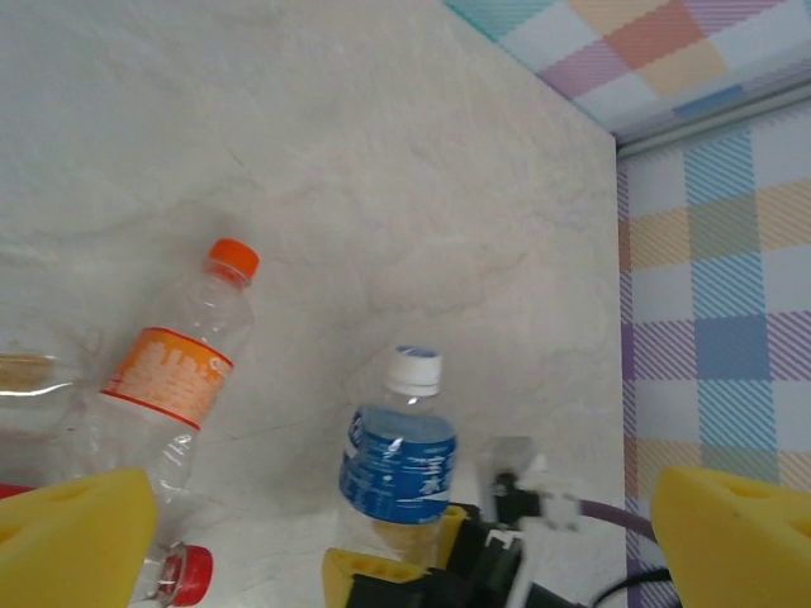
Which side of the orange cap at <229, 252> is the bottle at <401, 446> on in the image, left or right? Right
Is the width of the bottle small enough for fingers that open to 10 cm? Yes
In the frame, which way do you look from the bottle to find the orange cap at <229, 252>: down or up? Up
